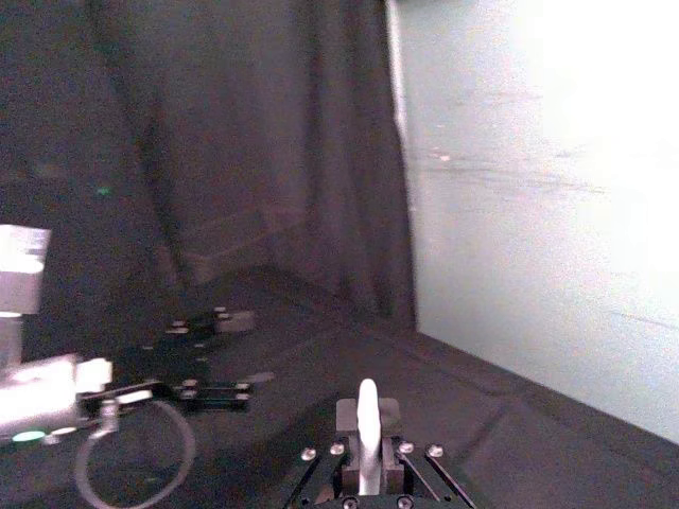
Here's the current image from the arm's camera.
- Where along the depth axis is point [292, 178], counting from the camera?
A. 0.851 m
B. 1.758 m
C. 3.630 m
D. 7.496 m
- A.
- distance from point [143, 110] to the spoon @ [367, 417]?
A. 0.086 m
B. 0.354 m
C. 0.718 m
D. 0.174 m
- C.
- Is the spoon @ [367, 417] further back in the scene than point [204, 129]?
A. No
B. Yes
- A.
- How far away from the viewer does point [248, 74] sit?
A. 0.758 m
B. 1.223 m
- A.
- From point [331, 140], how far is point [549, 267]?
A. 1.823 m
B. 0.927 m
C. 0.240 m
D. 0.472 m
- D.
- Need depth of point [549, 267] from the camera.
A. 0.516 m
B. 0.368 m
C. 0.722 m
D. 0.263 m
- C.
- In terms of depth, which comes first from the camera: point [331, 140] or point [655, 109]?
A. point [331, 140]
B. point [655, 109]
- B.
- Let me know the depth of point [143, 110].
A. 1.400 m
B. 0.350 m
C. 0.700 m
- C.
